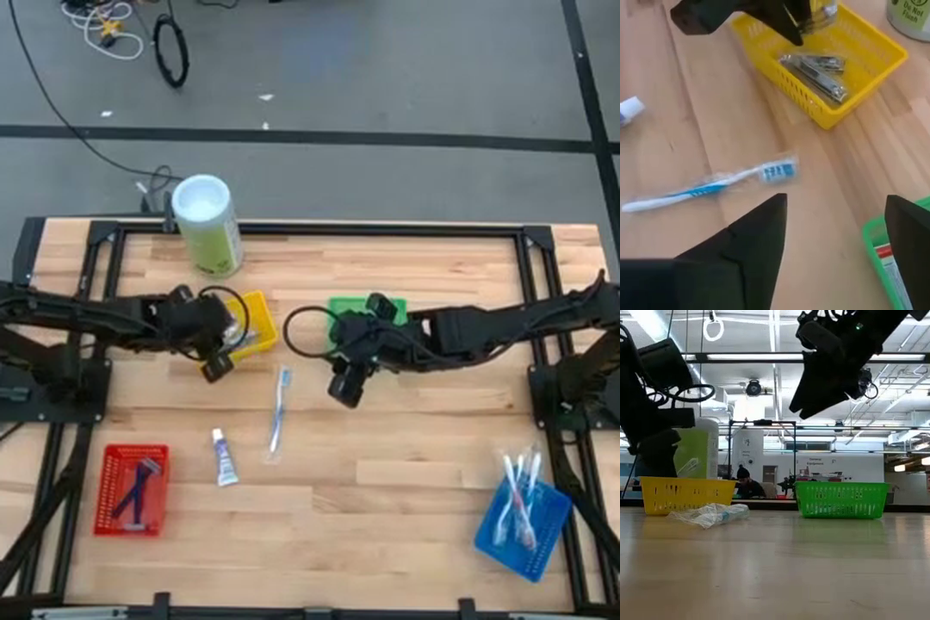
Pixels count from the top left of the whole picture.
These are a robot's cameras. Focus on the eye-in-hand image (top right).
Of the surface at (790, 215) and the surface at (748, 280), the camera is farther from the surface at (790, 215).
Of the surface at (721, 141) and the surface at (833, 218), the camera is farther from the surface at (721, 141).
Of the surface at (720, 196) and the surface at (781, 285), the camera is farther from the surface at (720, 196).
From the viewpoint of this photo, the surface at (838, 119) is 275 mm away.
